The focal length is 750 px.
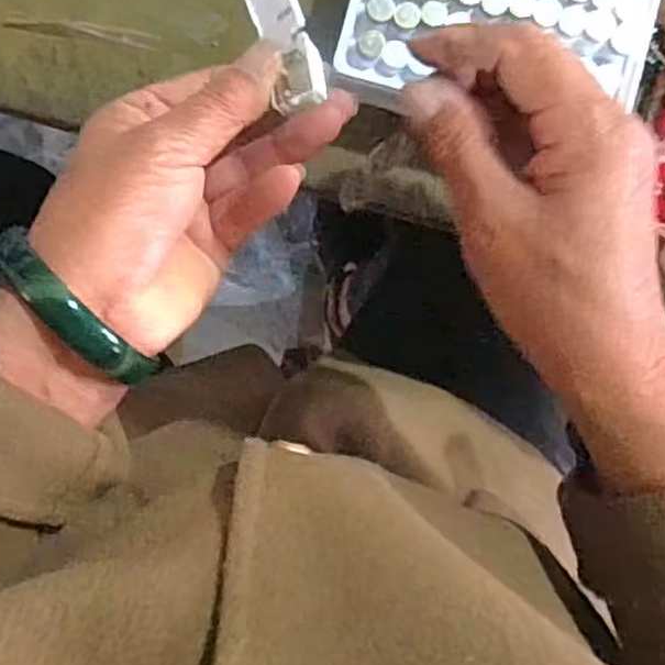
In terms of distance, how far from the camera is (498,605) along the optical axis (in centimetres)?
20.3

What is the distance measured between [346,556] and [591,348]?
10.5cm

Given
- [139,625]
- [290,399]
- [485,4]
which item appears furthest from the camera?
[290,399]

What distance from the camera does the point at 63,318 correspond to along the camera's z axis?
230 millimetres

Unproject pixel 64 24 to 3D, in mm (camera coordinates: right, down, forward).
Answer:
(-125, -143, 332)

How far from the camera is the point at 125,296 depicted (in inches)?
9.56

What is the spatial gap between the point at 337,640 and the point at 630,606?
12.0cm

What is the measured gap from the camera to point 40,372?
23.8 centimetres

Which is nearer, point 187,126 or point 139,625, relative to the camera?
point 139,625

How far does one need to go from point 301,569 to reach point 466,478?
22.5cm

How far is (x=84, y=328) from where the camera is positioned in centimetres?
23.4

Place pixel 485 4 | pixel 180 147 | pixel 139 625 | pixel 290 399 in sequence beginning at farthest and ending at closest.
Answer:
pixel 290 399 > pixel 485 4 > pixel 180 147 > pixel 139 625

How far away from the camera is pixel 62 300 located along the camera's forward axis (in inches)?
9.04

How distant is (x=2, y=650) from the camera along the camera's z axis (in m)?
0.19

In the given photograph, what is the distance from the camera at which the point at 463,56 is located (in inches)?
10.06

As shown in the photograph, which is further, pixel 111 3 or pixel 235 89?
pixel 111 3

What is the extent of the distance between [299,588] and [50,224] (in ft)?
0.45

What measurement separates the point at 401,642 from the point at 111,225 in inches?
5.80

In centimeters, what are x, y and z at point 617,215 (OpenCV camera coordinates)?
(8.9, -3.7, 24.2)

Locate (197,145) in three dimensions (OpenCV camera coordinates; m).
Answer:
(-0.046, -0.063, 0.249)

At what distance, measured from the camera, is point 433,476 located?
15.51 inches

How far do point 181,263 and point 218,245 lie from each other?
21 millimetres

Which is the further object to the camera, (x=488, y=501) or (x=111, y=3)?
(x=488, y=501)
